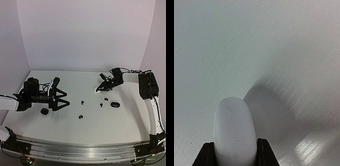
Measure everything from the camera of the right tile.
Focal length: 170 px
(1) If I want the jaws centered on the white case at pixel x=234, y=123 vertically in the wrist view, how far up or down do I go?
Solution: 2.2 cm up
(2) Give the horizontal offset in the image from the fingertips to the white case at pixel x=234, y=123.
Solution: 0.2 cm to the right
